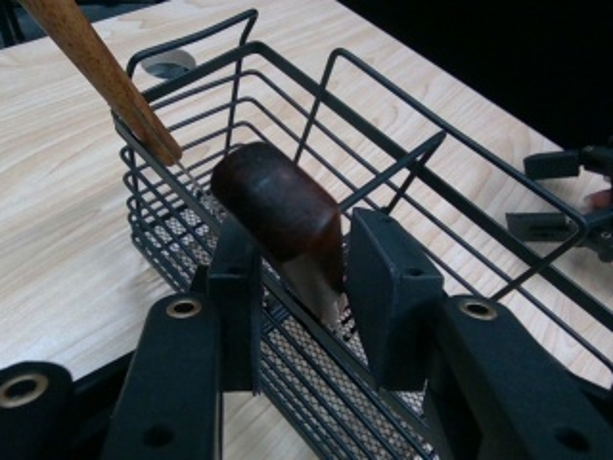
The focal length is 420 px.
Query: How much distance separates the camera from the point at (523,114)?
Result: ~47.7 in
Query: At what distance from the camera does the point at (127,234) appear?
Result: ~10.3 in
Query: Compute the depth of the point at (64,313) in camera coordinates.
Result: ~8.8 in
